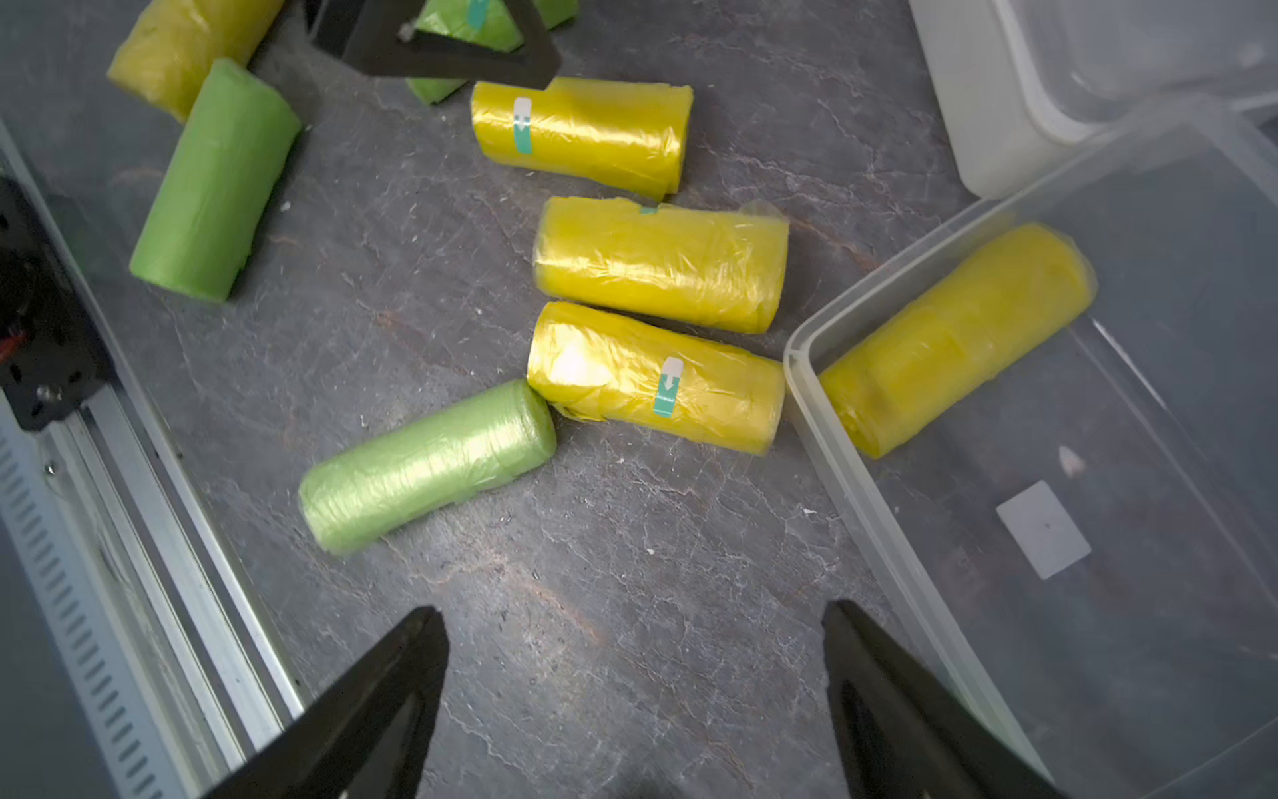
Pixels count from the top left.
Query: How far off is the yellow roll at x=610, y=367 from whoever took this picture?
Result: approximately 240 millimeters
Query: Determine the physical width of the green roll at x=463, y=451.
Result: approximately 47 millimeters
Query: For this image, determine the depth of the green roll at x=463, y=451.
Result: approximately 244 millimeters
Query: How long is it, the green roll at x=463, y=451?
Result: approximately 142 millimeters
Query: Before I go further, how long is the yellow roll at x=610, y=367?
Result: approximately 136 millimeters
